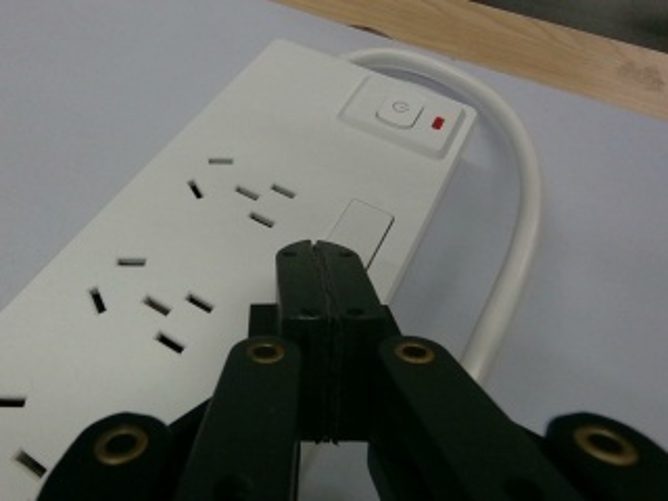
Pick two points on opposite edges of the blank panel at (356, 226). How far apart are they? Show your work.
True span ~ 1.4 cm
Edge pixels: (341, 216), (381, 242)
Apparent span = sqrt((381 - 341)**2 + (242 - 216)**2) = 48 px
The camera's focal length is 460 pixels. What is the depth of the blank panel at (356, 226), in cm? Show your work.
Distance from the camera = focal length * true span / apparent span = 460 * 1.4 / 48 = 13.4 cm
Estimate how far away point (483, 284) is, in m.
0.15
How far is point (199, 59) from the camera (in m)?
0.21
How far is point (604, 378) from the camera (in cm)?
13.5
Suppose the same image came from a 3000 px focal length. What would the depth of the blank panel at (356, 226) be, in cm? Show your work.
Distance from the camera = focal length * true span / apparent span = 3000 * 1.4 / 48 = 87.5 cm
